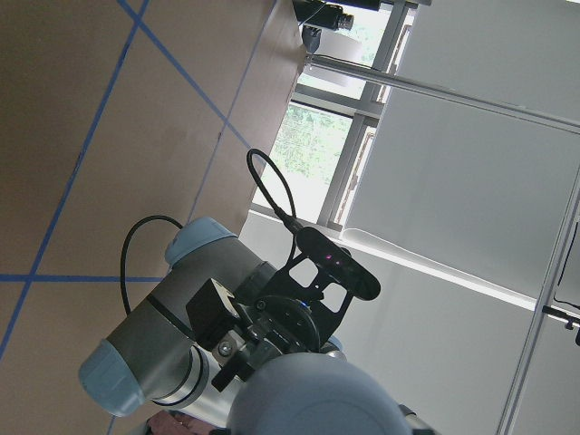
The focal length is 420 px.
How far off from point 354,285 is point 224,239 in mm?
182

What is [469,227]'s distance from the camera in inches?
86.42

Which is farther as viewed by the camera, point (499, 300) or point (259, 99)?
point (499, 300)

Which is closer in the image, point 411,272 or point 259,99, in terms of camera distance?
point 259,99

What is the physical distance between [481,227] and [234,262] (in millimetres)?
2001

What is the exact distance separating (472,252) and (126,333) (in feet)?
6.786

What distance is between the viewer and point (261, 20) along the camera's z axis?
3.281ft

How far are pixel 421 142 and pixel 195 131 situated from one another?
170.5cm

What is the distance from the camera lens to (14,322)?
58.2 centimetres

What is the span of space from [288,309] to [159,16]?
536mm

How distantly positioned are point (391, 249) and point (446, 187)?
1.454ft

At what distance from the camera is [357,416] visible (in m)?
0.189

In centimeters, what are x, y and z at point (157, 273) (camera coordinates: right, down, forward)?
(-29.5, 12.0, 93.4)

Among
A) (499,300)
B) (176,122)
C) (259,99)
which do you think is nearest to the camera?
(176,122)

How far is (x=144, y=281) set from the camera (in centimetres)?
88.9

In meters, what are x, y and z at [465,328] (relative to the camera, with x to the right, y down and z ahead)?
(0.876, 0.546, 2.102)

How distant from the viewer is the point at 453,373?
2.091 m

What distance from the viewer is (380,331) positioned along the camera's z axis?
7.165 feet

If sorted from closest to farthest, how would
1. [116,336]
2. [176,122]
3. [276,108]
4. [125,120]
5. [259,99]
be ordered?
[116,336] < [125,120] < [176,122] < [259,99] < [276,108]

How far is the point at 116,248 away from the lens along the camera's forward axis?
0.755 metres

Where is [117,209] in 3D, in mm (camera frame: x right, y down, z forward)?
(-295, -16, 719)

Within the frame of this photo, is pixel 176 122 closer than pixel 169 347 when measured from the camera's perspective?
No

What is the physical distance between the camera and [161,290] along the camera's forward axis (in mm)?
466
